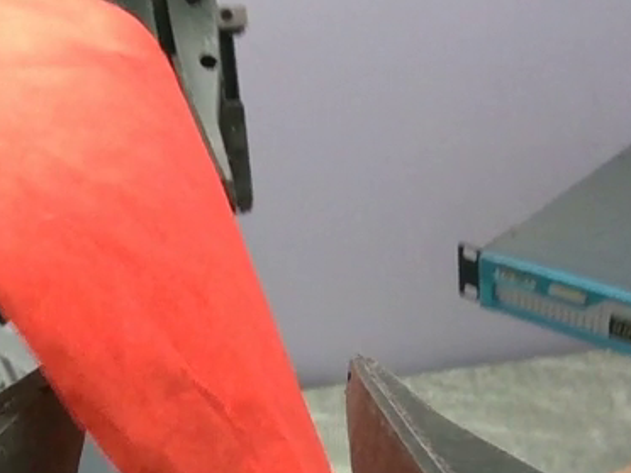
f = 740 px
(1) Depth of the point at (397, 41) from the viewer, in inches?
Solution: Around 29.7 in.
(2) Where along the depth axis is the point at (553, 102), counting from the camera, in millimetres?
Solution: Estimated at 792 mm.
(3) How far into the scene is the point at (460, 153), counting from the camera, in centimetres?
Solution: Close to 81.0 cm.
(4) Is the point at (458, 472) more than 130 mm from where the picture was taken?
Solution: No
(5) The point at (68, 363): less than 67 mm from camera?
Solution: No
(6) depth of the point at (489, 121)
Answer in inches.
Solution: 31.4 in from the camera.
